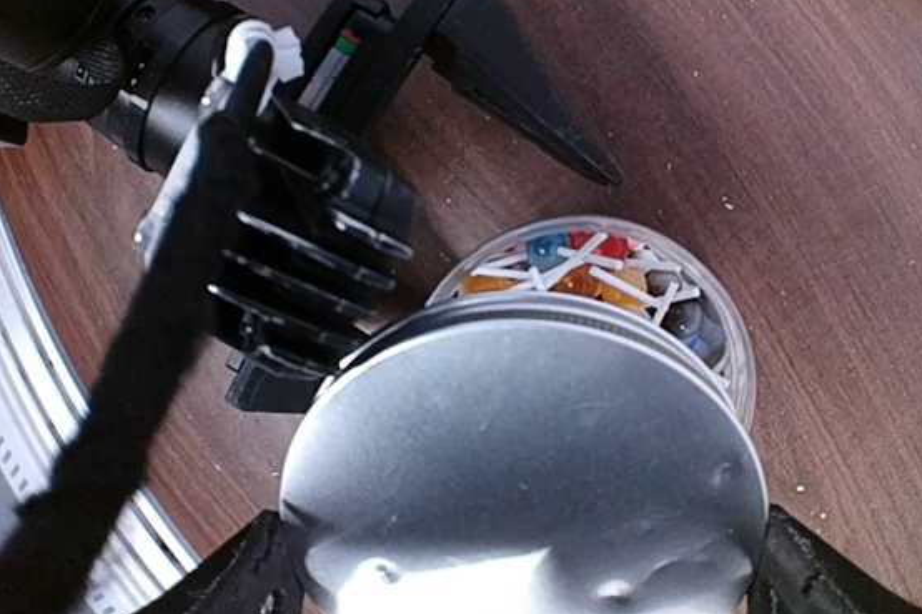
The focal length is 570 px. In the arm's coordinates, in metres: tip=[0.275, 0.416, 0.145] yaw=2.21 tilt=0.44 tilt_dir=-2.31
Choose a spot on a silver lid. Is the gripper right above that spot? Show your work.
Silver lid: pixel (516, 475)
Where the gripper would land: (521, 548)
Error right in the picture ≈ 0.001 m
Error up in the picture ≈ 0.019 m
Picture right, in the arm's axes = (cos(yaw), sin(yaw)) = (cos(2.21), sin(2.21)) = (-0.597, 0.803)
Picture up, in the arm's axes = (-sin(yaw), cos(yaw)) = (-0.803, -0.597)
Move = error right · picture right + error up · picture up = 0.001 · (-0.597, 0.803) + 0.019 · (-0.803, -0.597) = (-0.016, -0.011) m
Goal = tip + move = (0.275, 0.416) + (-0.016, -0.011) = (0.259, 0.405) m
Length of the move = √((-0.016)² + (-0.011)²) = 0.019 m
Lined up (within 0.02 m)? 0.019 < 0.02, so yes
